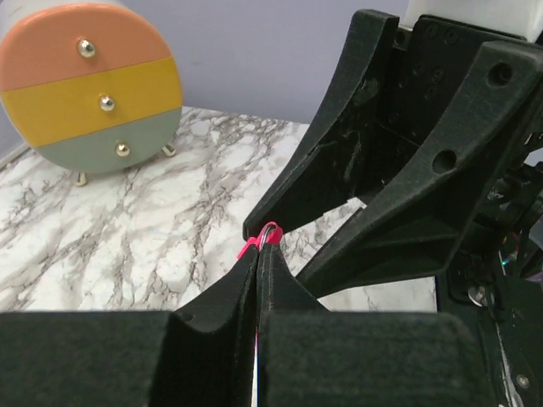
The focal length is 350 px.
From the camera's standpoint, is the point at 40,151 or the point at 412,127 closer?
the point at 412,127

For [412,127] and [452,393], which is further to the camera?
[412,127]

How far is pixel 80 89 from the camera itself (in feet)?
1.526

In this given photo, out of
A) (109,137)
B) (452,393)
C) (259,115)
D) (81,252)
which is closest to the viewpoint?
(452,393)

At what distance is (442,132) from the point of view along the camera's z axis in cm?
12.8

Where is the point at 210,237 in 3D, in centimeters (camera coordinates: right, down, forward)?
(-8.6, 4.8, 48.8)

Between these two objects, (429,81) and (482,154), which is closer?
(482,154)

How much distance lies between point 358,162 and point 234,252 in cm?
31.0

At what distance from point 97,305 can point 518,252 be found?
20.49 inches

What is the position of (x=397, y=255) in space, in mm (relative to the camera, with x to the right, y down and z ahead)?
(60, 25, 163)

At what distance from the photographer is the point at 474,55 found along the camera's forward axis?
0.134m

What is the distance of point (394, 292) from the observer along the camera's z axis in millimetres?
424

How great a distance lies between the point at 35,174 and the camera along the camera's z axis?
1.922ft

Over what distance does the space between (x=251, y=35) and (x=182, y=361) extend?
2.330 feet

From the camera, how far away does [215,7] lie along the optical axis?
2.112 ft

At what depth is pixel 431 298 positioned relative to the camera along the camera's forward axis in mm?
418

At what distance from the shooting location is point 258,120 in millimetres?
716

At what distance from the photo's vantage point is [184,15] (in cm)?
66.8

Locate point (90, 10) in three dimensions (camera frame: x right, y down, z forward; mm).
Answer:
(-220, -235, 425)

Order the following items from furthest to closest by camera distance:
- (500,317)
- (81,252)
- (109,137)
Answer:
(109,137)
(81,252)
(500,317)

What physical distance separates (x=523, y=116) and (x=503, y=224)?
0.312 m

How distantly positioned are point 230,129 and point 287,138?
11.7 centimetres
